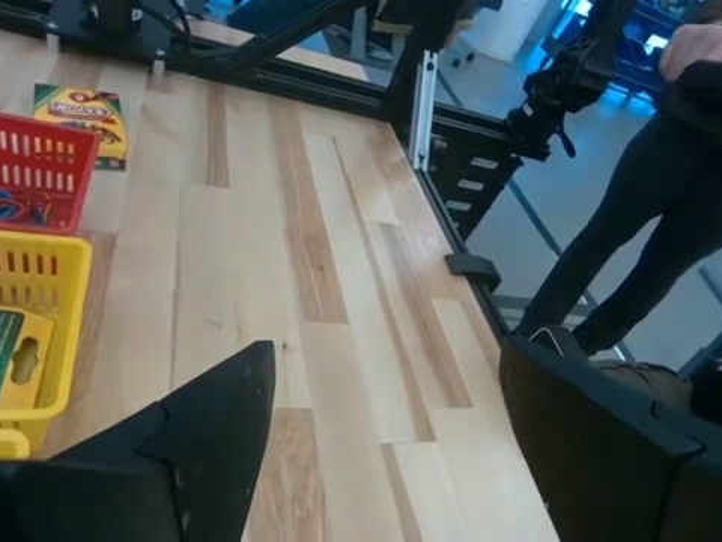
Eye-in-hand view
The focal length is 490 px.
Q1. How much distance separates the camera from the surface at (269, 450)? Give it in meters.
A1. 0.29 m

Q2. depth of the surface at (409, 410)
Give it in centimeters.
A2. 35 cm

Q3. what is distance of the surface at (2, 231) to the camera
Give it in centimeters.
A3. 26 cm

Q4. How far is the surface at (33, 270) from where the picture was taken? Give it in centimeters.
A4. 27 cm

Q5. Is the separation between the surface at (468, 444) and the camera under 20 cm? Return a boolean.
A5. false

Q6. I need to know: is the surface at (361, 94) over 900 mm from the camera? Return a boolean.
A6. false

